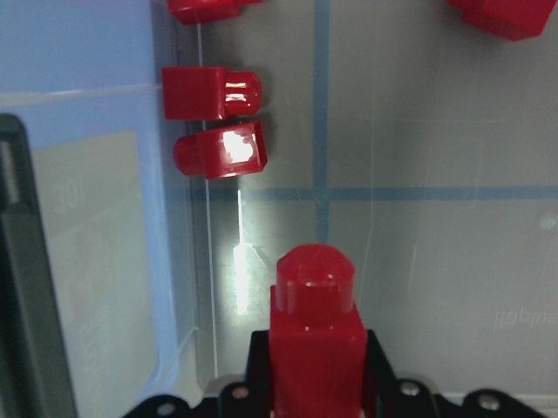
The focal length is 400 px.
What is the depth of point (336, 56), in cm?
26.7
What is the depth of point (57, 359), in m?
0.144
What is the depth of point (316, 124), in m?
0.280
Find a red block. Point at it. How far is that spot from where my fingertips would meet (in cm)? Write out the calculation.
Where the fingertips would meet: pixel (312, 355), depth ≈ 16.0 cm
Red block: pixel (316, 330), depth ≈ 13.2 cm
Forward = object depth − fingertip depth = 13.2 − 16.0 = -2.8 cm
Right of the fingertips ≈ -0.1 cm
Down from the fingertips ≈ -1.8 cm
Straight-line distance = √(forward² + right² + down²) = √((-2.8)² + (-0.1)² + (-1.8)²) = 3.3 cm
